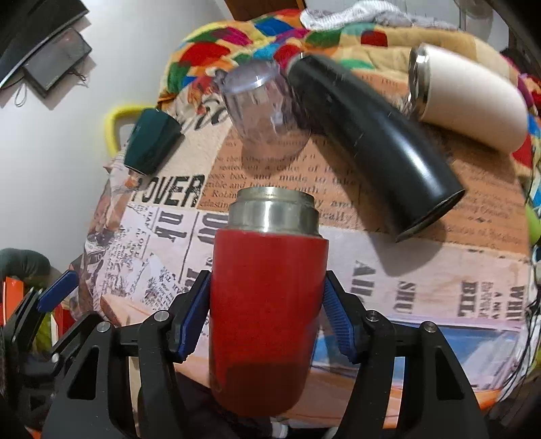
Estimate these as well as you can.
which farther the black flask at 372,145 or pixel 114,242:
pixel 114,242
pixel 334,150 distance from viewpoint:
18 cm
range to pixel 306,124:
19 cm
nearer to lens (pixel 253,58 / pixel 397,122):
pixel 397,122
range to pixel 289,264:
8 cm
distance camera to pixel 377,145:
11 cm
